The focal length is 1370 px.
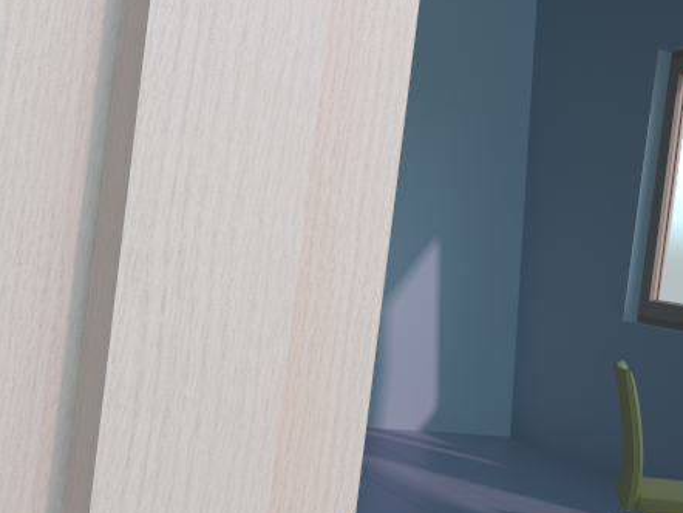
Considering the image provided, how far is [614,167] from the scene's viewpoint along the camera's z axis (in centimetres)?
649

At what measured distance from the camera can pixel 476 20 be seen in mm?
7230

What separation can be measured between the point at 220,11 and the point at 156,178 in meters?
0.07

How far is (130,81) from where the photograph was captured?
1.71 ft

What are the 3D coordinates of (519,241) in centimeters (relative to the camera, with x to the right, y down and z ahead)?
(95, -8, 724)

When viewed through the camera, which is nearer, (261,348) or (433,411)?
(261,348)

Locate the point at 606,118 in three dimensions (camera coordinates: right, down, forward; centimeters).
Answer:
(129, -67, 660)

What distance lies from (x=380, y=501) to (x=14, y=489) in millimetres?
4556

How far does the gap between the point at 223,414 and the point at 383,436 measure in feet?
20.2

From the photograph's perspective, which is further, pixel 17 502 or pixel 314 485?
pixel 314 485

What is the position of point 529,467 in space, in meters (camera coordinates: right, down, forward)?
(0.86, 0.96, 6.18)

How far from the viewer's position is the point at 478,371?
23.3ft

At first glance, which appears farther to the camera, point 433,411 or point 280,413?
point 433,411

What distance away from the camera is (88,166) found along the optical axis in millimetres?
534

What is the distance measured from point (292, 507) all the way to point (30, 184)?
0.56ft

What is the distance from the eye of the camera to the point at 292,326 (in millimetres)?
569

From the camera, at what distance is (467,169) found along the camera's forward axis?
715 centimetres

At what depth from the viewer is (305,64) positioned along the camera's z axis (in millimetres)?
538

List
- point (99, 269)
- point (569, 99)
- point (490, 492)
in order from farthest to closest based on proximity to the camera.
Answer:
point (569, 99) > point (490, 492) > point (99, 269)

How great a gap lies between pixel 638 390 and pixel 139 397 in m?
5.78

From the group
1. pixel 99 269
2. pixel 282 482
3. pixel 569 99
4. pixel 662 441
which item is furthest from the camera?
pixel 569 99

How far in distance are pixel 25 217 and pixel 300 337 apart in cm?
12

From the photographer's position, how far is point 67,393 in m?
0.54
